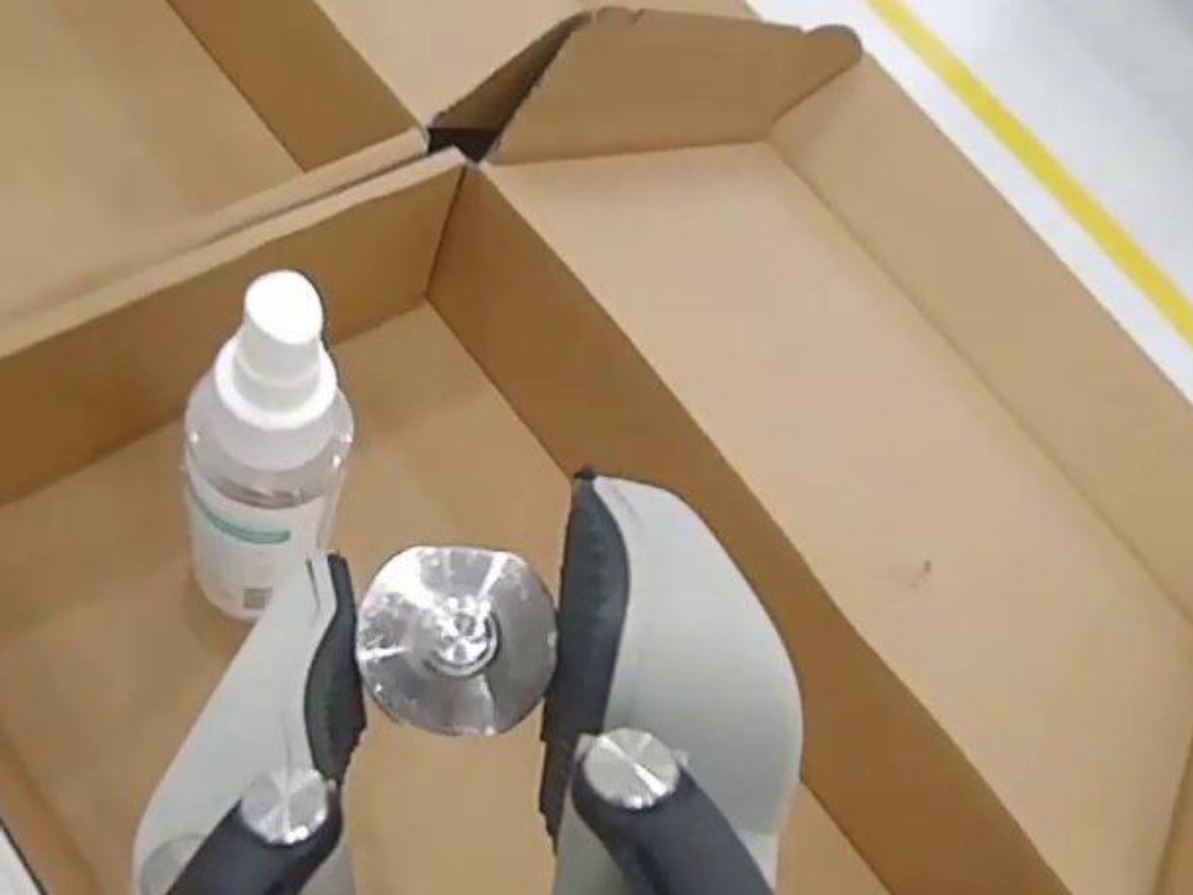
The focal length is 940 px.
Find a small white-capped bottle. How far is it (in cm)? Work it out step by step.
Pixel: (263, 470)
Edges: (183, 424), (347, 464)
Size in pixels = √((347 - 183)² + (464 - 424)²) = 169 px
True size ≈ 3.7 cm
Depth = focal length · true size / size in pixels = 940 · 3.7 / 169 = 20.6 cm
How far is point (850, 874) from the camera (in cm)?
31.2
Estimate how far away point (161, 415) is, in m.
0.305
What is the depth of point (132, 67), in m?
0.363
